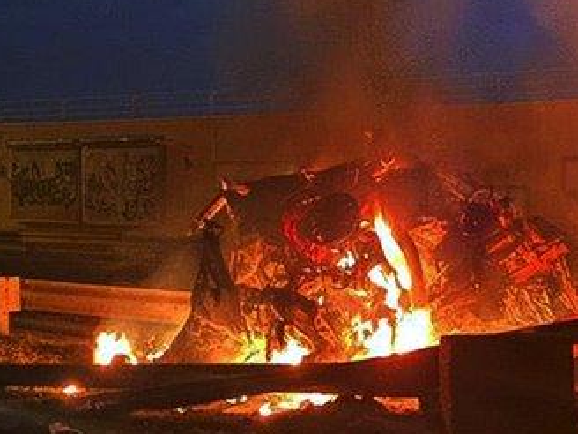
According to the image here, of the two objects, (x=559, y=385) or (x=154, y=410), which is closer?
(x=559, y=385)

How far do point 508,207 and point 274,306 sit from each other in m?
2.82

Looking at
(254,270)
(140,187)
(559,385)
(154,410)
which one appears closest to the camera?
(559,385)

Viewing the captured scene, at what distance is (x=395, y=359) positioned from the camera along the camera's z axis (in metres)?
8.27

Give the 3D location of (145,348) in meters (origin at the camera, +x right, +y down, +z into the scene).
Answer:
(-1.42, 1.31, 12.18)

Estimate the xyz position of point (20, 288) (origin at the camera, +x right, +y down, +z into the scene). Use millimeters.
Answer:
(-3138, 848, 14555)

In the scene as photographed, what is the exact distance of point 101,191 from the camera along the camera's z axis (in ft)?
100

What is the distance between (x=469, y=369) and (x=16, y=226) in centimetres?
2607

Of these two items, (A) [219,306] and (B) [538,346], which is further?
(A) [219,306]

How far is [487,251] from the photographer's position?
11.1 meters

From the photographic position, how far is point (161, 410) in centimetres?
907

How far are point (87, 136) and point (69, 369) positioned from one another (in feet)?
71.2

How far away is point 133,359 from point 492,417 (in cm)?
509

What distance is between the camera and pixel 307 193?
10666 millimetres

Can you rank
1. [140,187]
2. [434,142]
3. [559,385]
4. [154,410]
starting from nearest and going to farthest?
[559,385]
[154,410]
[434,142]
[140,187]

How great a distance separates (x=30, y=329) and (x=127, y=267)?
9.16 metres

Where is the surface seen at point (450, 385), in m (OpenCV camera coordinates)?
(1.02, 1.07, 7.56)

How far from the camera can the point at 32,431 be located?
27.8 ft

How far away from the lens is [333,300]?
10169 mm

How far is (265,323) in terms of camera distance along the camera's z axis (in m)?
10.5

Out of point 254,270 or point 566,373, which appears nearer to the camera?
point 566,373

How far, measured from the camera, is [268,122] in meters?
26.5

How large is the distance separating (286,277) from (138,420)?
2037 mm
